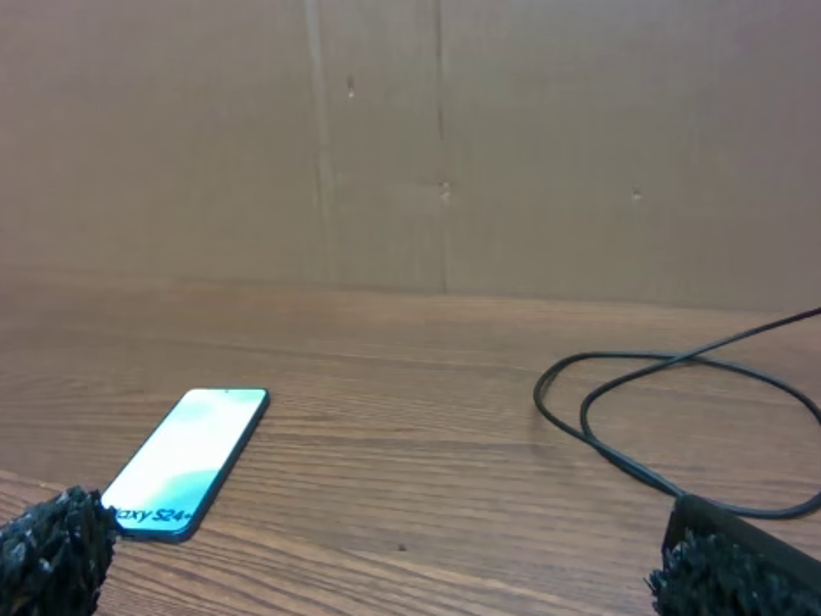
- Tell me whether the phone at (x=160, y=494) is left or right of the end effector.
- left
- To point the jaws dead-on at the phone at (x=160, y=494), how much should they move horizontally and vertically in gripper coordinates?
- 15.3cm to the left; 19.0cm down
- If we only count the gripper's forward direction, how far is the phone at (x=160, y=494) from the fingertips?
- 21.5cm
